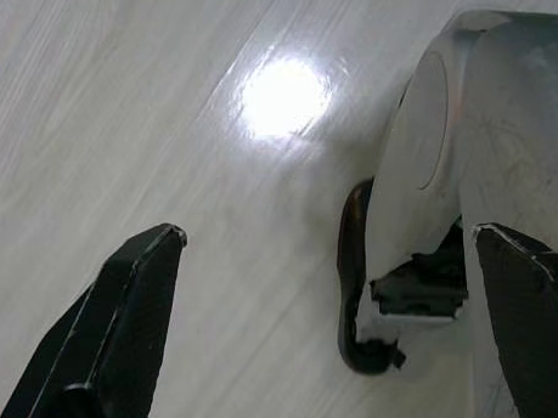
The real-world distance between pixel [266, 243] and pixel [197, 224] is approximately 7.8 centimetres.
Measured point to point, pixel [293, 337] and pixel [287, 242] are 10.6 centimetres apart.
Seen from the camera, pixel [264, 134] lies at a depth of 52.0 centimetres.
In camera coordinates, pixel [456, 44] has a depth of 20.0 centimetres.
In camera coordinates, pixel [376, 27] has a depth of 49.6 centimetres.
